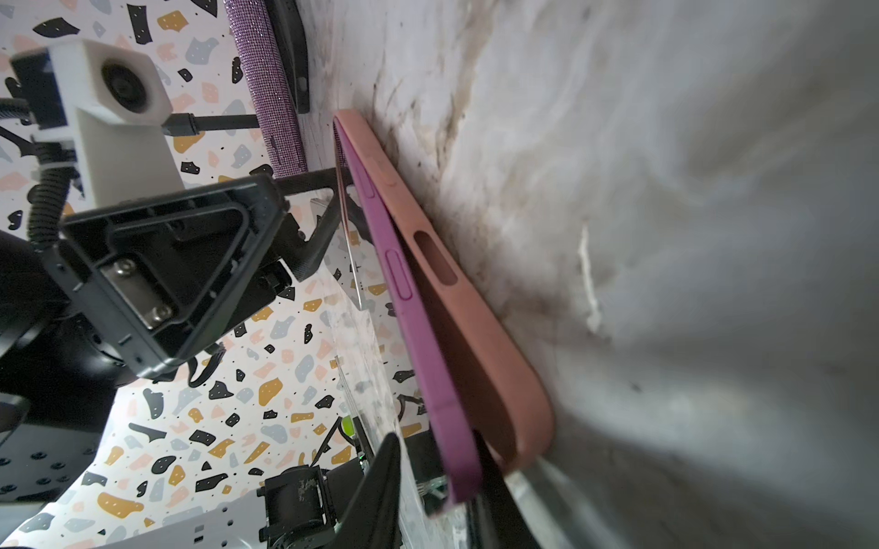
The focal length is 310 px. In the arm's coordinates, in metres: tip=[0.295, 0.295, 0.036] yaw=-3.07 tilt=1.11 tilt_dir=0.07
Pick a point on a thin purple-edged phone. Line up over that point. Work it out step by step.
Thin purple-edged phone: at (456, 450)
Spot straight below the gripper: (484, 421)
Gap right in the image ≈ 0.020 m, ignoring height (the point only appears left of the landing spot because of the viewpoint)
Gap up in the image ≈ 0.027 m, ignoring height (the point only appears below the landing spot because of the viewpoint)
Image right, in the arm's axes = (cos(yaw), sin(yaw)) = (cos(-3.07), sin(-3.07)) = (-0.997, -0.072)
Image up, in the arm's axes = (-sin(yaw), cos(yaw)) = (0.072, -0.997)
Move = gap right · image right + gap up · image up = 0.020 · (-0.997, -0.072) + 0.027 · (0.072, -0.997) = (-0.018, -0.028) m
New position = tip + move = (0.295, 0.295) + (-0.018, -0.028) = (0.277, 0.267) m
Length of the move = √((-0.018)² + (-0.028)²) = 0.033 m
Lined up to begin with (within 0.02 m)? 0.033 ≥ 0.02, so no
